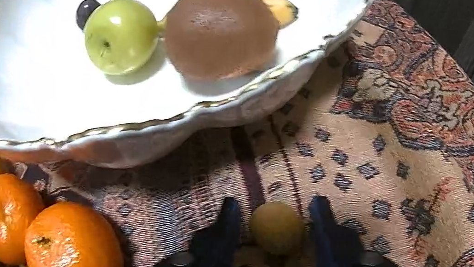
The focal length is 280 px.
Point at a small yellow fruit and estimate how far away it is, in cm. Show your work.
Pixel: (277, 227)
Opposite edges: (260, 247), (295, 210)
Size in pixels = √((295 − 260)² + (247 − 210)²) = 51 px
Real size ≈ 2.1 cm
Depth = focal length × real size / size in pixels = 280 × 2.1 / 51 = 11.5 cm
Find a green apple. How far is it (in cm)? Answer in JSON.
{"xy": [121, 37], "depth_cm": 12.8}
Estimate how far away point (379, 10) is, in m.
0.215
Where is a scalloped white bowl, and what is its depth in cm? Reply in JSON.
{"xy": [41, 72], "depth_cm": 15.7}
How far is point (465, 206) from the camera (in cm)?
10.0
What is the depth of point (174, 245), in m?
0.115
